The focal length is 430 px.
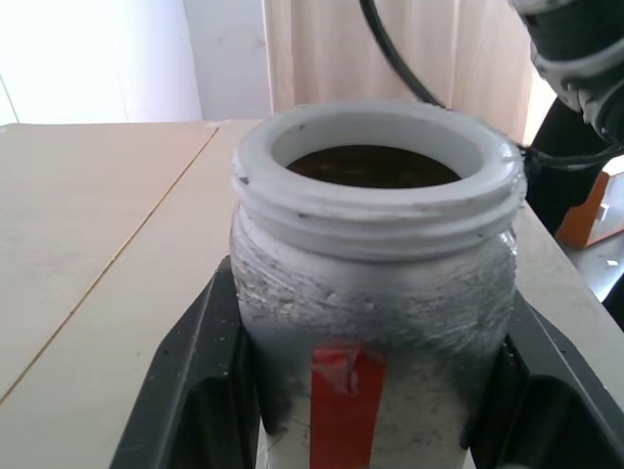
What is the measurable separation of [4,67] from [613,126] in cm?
95.0

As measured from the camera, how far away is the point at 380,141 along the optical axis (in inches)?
2.76

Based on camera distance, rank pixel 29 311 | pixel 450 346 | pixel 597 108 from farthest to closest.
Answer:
pixel 29 311
pixel 597 108
pixel 450 346

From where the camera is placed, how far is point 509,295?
0.063 m

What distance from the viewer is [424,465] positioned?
0.069 m

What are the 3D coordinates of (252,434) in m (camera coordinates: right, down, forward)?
(-0.010, 0.032, 0.069)

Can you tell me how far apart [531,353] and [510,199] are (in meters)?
0.024

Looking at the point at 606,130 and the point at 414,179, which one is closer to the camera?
the point at 414,179

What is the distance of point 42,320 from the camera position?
12.52 inches

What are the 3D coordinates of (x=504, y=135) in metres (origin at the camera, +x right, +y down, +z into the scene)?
(0.029, -0.015, 0.063)

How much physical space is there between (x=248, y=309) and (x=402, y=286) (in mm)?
23

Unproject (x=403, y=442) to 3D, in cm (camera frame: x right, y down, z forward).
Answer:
(1.4, 3.2, 6.5)

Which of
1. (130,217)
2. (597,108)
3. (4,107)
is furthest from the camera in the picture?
(4,107)

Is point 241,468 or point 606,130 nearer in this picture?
point 241,468

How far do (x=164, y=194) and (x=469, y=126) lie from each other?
1.547ft

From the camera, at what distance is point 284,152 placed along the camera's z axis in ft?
0.218

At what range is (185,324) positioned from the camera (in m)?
0.067

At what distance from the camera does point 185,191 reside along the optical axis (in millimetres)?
500

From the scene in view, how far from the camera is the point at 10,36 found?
789 millimetres

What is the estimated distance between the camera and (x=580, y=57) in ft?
0.734

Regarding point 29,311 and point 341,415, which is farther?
point 29,311

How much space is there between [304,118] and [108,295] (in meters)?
0.325

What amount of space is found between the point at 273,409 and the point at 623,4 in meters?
0.248
